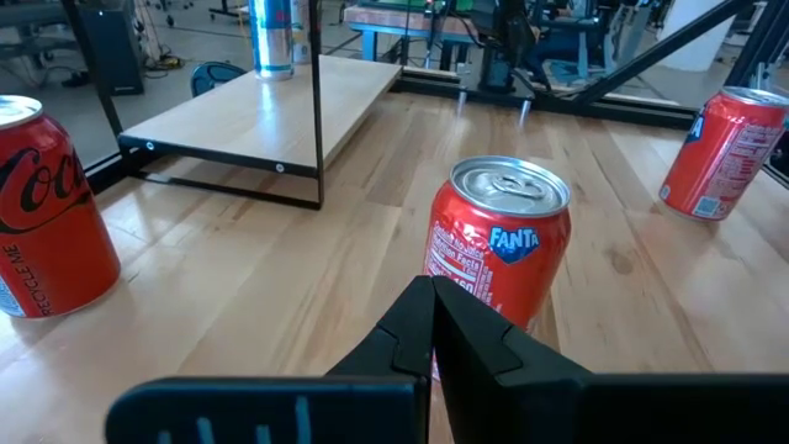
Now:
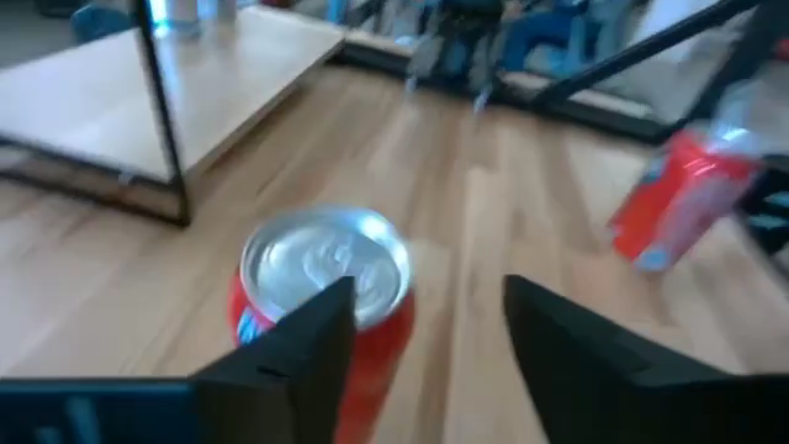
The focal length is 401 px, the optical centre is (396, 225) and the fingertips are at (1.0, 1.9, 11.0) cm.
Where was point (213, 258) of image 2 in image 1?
[345, 228]
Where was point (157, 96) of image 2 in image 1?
[314, 100]
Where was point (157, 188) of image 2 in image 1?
[302, 174]
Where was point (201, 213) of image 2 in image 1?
[327, 200]
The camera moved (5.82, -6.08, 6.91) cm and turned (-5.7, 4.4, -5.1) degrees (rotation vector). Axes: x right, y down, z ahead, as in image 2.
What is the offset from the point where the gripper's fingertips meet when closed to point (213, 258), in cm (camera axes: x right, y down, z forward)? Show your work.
Same point in image 1: (345, 228)
Lens distortion: small
Corrected for the turn = (345, 228) rotated by (5.7, -4.4, 5.1) degrees = (315, 182)
Disparity in x = 315 - 213 = 102 px
Pixels from centre = 315 - 396 = -81 px
Depth = (focal length * move right - pixels from centre * move ahead) / disparity = (401 * 5.82 - (-81) * 6.91) / 102 = (2333.82 - (-559.71)) / 102 = 2893.53 / 102 = 28.4 cm
Right of the camera = (x - centre x) * depth / focal length = (213 - 396) * 28.4 / 401 = -13.0 cm
Down from the camera = (y - centre y) * depth / focal length = (258 - 225) * 28.4 / 401 = 2.3 cm
From the fingertips = (right, down, depth) - fingertips = (-13.0, 2.3, 28.4) - (1.0, 1.9, 11.0) = (-14.0, 0.4, 17.4) cm
Would closing now pinch that exact spot? no
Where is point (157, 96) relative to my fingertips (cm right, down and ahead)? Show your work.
Same point in image 1: (314, 100)
Lens distortion: small
Corrected for the turn = (314, 100) rotated by (5.7, -4.4, 5.1) degrees = (292, 43)
Disparity in x = 292 - 157 = 135 px
Pixels from centre = 292 - 396 = -104 px
Depth = (focal length * move right - pixels from centre * move ahead) / disparity = (401 * 5.82 - (-104) * 6.91) / 135 = (2333.82 - (-718.64)) / 135 = 3052.46 / 135 = 22.6 cm
Right of the camera: about -13.7 cm
Down from the camera: about -7.4 cm
From the fingertips = (right, down, depth) - fingertips = (-13.7, -7.4, 22.6) - (1.0, 1.9, 11.0) = (-14.7, -9.3, 11.6) cm
Would closing now pinch that exact spot? no
